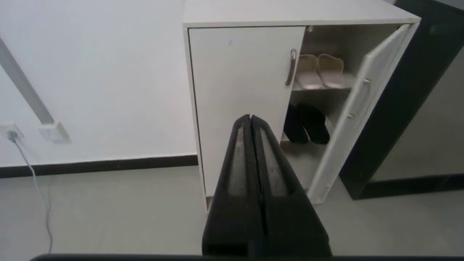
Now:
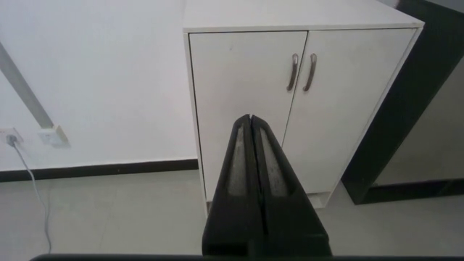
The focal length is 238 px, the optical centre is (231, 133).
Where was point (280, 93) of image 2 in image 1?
[278, 89]
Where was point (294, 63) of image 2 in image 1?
[292, 58]
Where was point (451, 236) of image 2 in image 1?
[447, 231]
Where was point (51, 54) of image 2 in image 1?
[51, 50]
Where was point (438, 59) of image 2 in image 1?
[435, 55]
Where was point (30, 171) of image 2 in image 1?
[31, 167]
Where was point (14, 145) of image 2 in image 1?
[14, 141]
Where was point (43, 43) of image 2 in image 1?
[43, 39]
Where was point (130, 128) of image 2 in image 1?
[130, 124]
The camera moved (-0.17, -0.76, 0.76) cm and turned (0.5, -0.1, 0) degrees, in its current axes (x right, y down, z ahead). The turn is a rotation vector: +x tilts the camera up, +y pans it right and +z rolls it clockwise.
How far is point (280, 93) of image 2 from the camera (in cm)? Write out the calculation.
Same point in image 1: (278, 89)
Lens distortion: small
With the camera's turn undone = (278, 89) rotated by (-0.5, 0.1, 0) degrees = (278, 91)
Parallax in x = 278 − 280 = -2 px, too small to triangulate
Depth by eye ≈ 58.5 cm
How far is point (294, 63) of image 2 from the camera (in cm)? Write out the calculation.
Same point in image 1: (292, 58)
Lens distortion: small
With the camera's turn undone = (292, 58) rotated by (-0.5, 0.1, 0) degrees = (292, 60)
Parallax in y = 60 − 63 = -3 px, too small to triangulate
Depth by eye ≈ 52.3 cm
